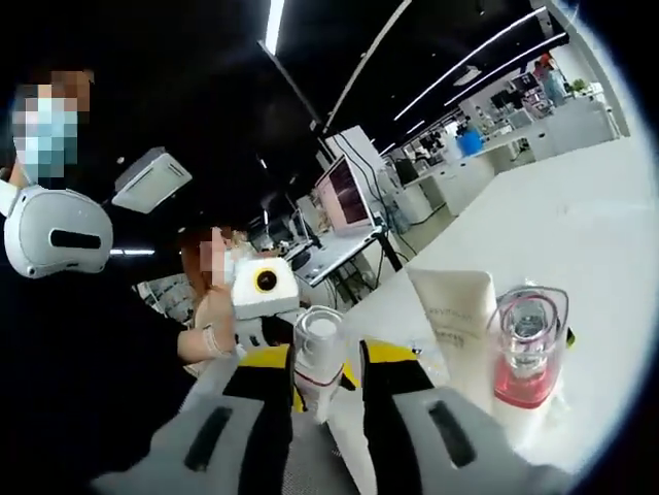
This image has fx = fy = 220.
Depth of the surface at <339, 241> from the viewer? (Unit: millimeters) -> The surface at <339, 241> is at a depth of 780 millimeters.
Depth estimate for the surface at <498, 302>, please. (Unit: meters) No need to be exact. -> The surface at <498, 302> is at a depth of 0.24 meters.
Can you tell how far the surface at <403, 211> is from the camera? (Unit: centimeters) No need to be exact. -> The surface at <403, 211> has a depth from the camera of 371 centimeters.
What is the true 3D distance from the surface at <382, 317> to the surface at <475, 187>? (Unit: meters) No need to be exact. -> The vector from the surface at <382, 317> to the surface at <475, 187> has a length of 2.52 meters.
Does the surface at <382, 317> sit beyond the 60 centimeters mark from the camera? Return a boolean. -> false
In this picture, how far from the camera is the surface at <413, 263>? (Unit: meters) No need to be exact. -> The camera sees the surface at <413, 263> at a depth of 0.59 meters.
